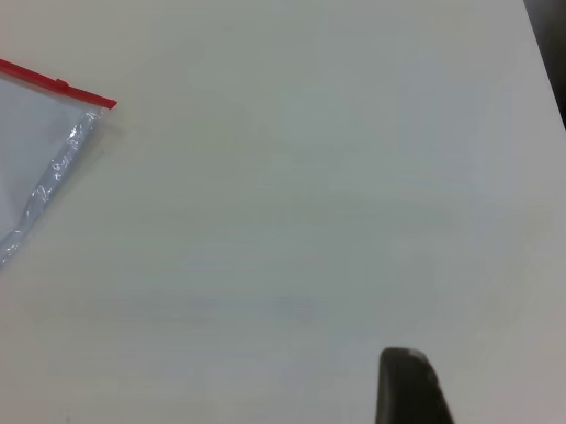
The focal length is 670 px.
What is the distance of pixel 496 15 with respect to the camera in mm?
670

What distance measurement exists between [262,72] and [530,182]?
9.94 inches

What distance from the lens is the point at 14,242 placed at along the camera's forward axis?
519 mm

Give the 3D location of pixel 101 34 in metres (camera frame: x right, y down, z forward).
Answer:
(-0.174, -0.171, 0.637)

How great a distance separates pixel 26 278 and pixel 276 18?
343 mm

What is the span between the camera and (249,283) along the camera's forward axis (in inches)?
20.19

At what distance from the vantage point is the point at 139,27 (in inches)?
25.33

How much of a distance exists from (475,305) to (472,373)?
5.2 cm

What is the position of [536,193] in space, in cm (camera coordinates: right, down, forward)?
(20.9, -1.5, 56.5)

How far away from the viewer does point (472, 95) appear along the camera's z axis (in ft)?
2.02

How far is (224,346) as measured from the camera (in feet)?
1.60

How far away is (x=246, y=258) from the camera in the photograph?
0.52 metres

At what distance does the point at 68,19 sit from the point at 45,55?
50 mm

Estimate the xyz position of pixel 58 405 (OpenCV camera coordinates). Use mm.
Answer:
(-156, 135, 460)

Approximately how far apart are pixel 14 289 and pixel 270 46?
320mm

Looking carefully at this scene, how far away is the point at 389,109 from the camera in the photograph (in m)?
0.60

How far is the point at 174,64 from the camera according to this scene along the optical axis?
622 millimetres

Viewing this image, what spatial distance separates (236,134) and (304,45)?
0.12 meters
